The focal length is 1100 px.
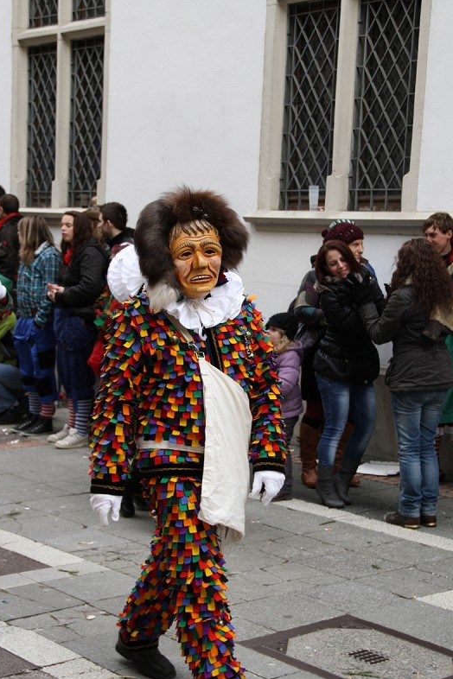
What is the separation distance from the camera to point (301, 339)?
8044mm

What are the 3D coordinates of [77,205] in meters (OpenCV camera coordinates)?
(-1.74, -1.57, 12.83)

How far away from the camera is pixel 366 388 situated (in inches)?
304

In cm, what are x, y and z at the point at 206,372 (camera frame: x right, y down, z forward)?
(-8, 13, 426)

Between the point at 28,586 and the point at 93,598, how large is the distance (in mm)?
429

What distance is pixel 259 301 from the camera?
396 inches

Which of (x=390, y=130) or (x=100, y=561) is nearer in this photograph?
(x=100, y=561)

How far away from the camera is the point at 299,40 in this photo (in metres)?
9.95

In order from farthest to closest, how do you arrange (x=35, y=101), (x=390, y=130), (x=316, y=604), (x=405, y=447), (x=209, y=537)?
(x=35, y=101) > (x=390, y=130) > (x=405, y=447) > (x=316, y=604) > (x=209, y=537)

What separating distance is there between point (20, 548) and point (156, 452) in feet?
8.69

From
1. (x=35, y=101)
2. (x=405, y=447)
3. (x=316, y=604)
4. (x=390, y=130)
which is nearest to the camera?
(x=316, y=604)

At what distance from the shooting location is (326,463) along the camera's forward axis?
7672 mm

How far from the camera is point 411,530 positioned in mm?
7087

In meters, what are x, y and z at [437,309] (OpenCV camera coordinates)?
(1.35, -0.19, 7.00)

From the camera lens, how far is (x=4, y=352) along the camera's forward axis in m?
11.2

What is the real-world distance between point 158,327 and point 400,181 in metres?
5.21

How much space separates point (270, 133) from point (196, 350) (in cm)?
598

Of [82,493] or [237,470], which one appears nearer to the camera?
[237,470]

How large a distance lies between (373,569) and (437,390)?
1407 mm

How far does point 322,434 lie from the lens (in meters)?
7.78

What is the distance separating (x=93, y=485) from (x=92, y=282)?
519 centimetres

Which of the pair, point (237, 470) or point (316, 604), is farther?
point (316, 604)

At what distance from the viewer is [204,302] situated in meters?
4.42
